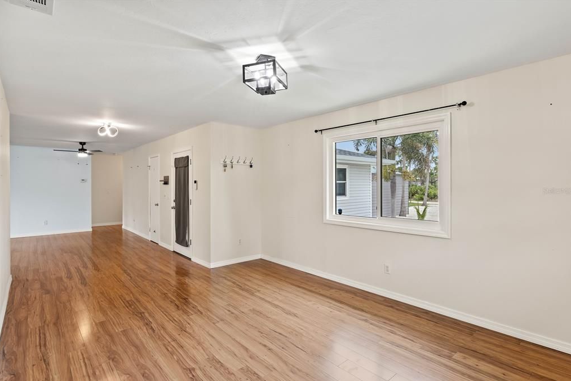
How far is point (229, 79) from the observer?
2.91 meters

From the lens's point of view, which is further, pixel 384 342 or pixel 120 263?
pixel 120 263

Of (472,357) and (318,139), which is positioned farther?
(318,139)

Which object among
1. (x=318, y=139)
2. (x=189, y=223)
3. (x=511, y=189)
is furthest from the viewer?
(x=189, y=223)

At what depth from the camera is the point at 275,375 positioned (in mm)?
2153

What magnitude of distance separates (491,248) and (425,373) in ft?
4.62

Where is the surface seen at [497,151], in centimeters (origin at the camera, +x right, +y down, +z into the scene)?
(204, -37, 277)

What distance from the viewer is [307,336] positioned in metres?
2.71

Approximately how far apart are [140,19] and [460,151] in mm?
3080

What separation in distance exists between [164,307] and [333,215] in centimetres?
256

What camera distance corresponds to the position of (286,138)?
16.5ft

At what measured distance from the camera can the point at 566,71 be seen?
242 cm

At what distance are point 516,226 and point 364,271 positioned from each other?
1767 mm

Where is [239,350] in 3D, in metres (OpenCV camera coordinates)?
(-0.39, 1.38, 2.48)

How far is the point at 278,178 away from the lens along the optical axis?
5.21 meters

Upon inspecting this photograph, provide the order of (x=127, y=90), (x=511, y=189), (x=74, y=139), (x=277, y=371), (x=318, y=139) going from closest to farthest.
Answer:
1. (x=277, y=371)
2. (x=511, y=189)
3. (x=127, y=90)
4. (x=318, y=139)
5. (x=74, y=139)

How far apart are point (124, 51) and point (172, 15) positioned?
76 centimetres

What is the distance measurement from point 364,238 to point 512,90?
2.24 meters

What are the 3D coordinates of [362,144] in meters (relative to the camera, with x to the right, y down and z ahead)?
(1.07, -0.65, 4.03)

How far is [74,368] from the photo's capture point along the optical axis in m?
2.23

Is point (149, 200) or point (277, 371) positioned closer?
point (277, 371)

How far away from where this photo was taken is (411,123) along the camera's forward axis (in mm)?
3389

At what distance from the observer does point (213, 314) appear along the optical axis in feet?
10.4
